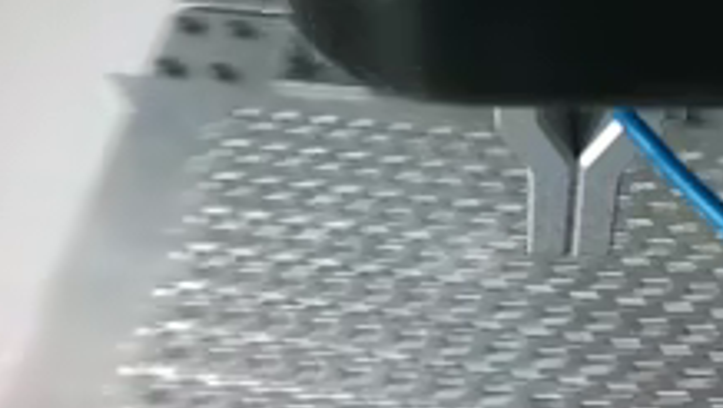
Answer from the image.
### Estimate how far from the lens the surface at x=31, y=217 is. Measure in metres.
Roughly 0.525 metres from the viewpoint.

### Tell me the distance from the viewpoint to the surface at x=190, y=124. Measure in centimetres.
52.5 centimetres from the camera.

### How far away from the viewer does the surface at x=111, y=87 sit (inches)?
It's about 22.8 inches away.

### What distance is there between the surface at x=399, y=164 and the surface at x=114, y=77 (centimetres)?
Straight line: 18.4 centimetres.

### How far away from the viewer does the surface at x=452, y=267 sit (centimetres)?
Around 44.9 centimetres.

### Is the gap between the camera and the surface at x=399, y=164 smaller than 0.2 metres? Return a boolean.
False

